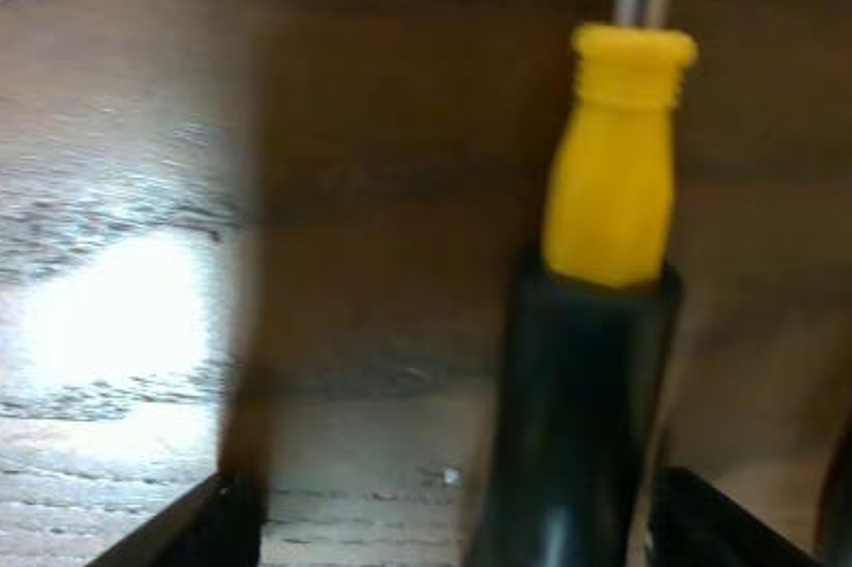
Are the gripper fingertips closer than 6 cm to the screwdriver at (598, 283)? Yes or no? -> Yes.
